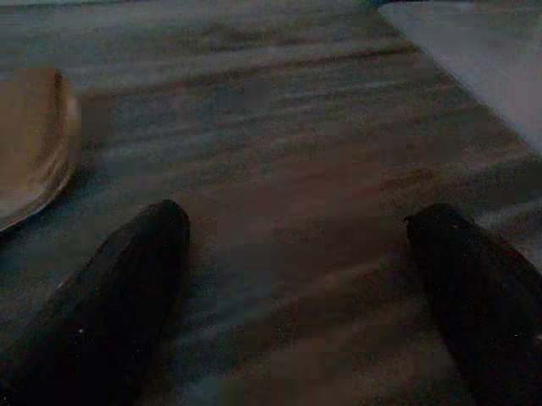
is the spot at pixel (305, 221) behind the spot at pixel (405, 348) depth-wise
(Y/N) Y
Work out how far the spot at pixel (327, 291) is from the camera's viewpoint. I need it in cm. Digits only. 9.0
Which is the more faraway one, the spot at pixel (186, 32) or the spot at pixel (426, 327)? spot at pixel (186, 32)
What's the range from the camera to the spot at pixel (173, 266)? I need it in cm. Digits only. 8.6
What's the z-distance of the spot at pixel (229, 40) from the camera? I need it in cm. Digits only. 19.1
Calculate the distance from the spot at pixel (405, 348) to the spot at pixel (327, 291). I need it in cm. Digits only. 2.2
